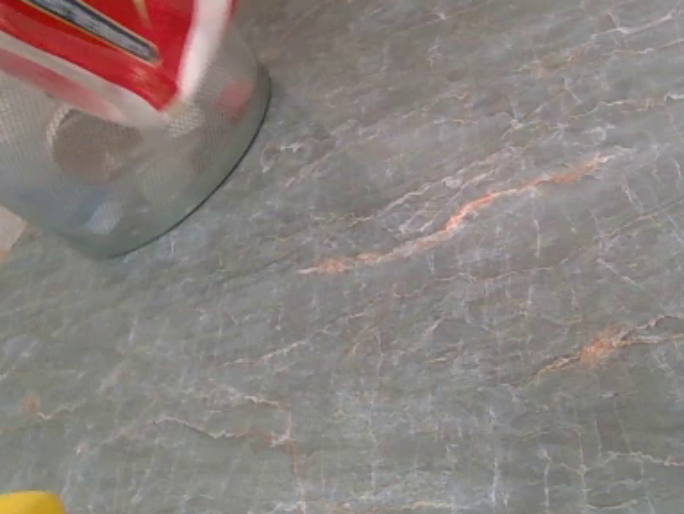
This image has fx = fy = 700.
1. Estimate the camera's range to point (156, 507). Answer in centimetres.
36.4 cm.
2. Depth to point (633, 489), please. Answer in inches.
9.4 in.
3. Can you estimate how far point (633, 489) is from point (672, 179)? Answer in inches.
5.6 in.
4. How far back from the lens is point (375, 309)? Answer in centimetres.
35.8 cm.
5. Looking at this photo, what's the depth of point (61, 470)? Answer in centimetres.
42.4 cm.
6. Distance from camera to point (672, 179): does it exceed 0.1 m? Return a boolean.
True
